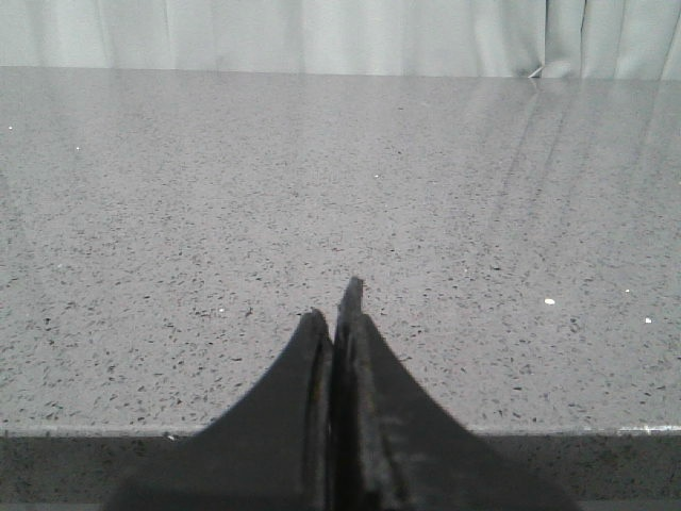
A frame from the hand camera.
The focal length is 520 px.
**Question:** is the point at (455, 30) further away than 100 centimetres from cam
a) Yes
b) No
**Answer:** b

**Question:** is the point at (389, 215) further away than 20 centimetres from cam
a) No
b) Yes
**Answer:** b

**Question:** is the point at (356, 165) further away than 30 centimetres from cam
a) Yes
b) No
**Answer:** a

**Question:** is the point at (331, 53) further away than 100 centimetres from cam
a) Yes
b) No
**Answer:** b

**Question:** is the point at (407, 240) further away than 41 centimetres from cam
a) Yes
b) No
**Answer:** b

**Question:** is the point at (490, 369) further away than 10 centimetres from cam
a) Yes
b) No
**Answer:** a

